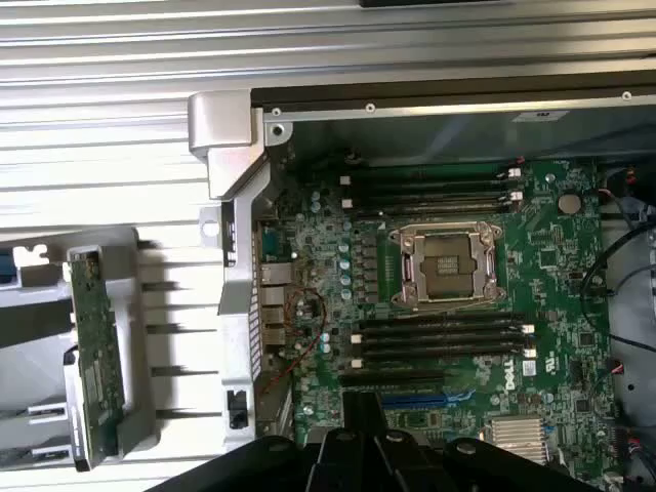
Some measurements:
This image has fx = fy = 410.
How far is point (194, 324) beyond the ram at (95, 359) as seen from the camera? Answer: 6.4 centimetres
Guess how far point (24, 40) is from the lens. Answer: 39.8 centimetres
How far into the scene is point (248, 249), counting from the camera? Answer: 22.6 centimetres
How far is point (242, 116) from me, looking through this camera? Answer: 21.4 centimetres
Find the depth of point (215, 200). Answer: 22.7 centimetres
